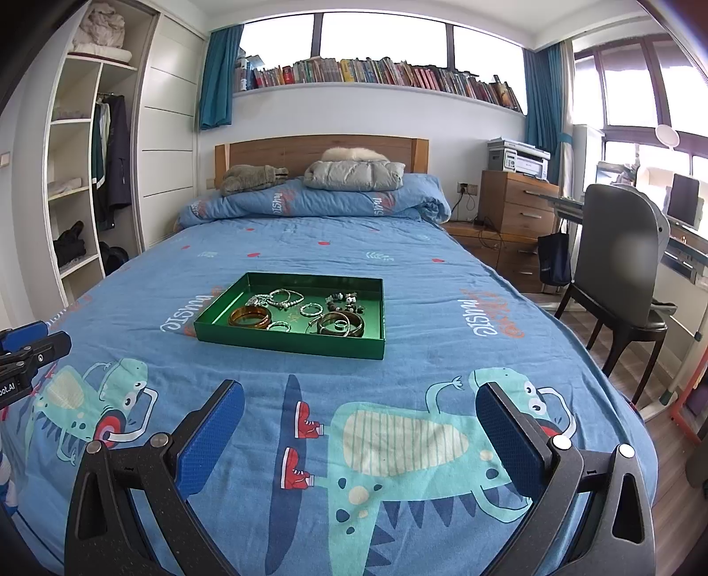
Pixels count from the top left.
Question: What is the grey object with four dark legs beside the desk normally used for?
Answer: Sitting on

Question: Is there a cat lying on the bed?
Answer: No, there is not.

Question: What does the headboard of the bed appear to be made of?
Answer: The headboard appears to be made of wood.

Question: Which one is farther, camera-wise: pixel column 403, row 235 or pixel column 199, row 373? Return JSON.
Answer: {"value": "pixel column 403, row 235"}

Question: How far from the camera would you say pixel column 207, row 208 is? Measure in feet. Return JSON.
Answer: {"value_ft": 4.3}

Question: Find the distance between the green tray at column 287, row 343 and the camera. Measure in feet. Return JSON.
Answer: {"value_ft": 1.2}

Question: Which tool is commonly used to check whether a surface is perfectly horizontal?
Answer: A spirit level

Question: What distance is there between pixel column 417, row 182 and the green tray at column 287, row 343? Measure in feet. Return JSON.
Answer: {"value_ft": 4.6}

